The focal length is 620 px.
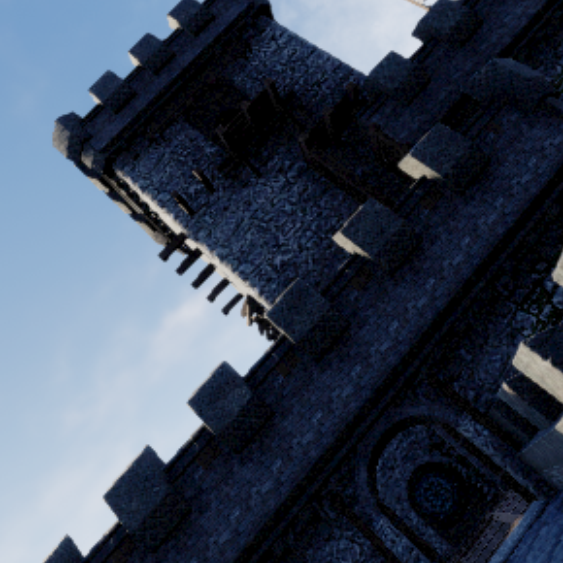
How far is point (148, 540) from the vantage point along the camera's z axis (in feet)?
51.8

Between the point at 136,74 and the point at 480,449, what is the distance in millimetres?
20880

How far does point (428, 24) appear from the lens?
21726 millimetres

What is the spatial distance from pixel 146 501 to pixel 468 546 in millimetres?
16014

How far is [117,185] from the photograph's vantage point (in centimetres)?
2775

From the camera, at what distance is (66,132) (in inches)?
1040

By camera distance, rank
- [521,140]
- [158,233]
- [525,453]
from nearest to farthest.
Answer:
[525,453] < [521,140] < [158,233]

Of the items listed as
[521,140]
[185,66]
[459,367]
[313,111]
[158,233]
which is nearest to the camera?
[459,367]

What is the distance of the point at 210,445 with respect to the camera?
16469mm

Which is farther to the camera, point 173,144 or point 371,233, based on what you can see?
point 173,144

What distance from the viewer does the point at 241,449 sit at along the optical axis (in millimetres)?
16080

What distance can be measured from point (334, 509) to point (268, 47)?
759 inches

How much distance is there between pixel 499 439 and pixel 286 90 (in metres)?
16.5

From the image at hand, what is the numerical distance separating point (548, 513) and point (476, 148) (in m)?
9.08

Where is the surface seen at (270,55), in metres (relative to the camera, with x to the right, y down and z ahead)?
(-0.47, -10.11, 26.39)

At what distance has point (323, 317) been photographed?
1634 cm

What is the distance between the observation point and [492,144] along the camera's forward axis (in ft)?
56.6

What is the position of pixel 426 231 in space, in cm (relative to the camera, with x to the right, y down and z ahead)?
(396, -146, 1692)

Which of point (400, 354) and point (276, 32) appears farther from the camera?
point (276, 32)

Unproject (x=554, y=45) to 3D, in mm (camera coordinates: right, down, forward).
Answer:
(9711, -8478, 21167)

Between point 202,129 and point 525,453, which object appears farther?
point 202,129

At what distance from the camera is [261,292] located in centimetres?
2308

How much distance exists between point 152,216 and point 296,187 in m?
9.76
